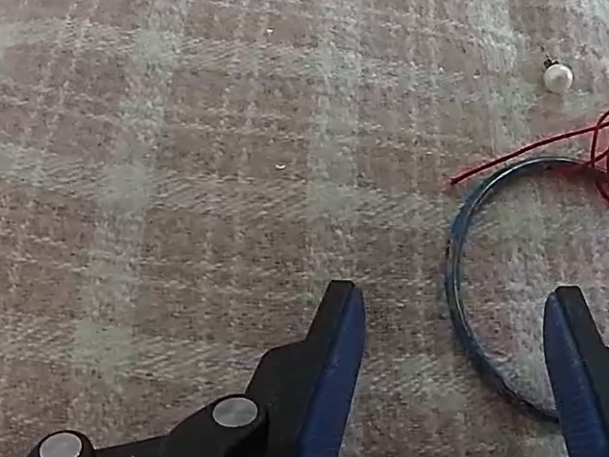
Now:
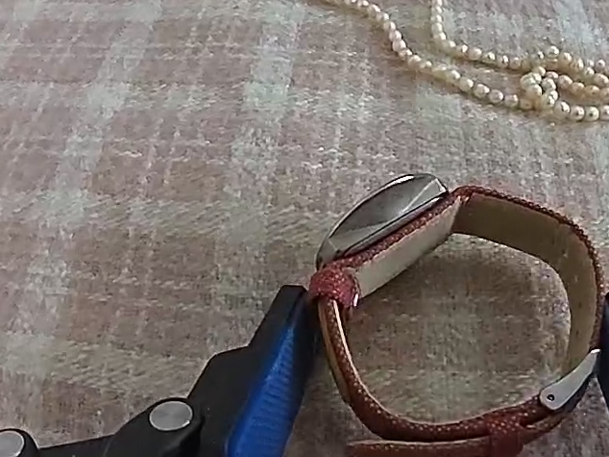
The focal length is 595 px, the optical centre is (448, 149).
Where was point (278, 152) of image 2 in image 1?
out of view
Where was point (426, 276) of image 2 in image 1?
out of view
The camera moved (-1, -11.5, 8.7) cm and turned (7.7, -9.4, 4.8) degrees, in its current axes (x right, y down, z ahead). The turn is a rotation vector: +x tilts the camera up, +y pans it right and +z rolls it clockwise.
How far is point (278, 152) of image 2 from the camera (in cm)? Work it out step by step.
Match in image 1: out of view, so can't triangulate
Estimated depth ~ 14.9 cm
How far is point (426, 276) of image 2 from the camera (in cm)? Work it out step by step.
Match in image 1: out of view, so can't triangulate
Estimated depth ~ 13.4 cm
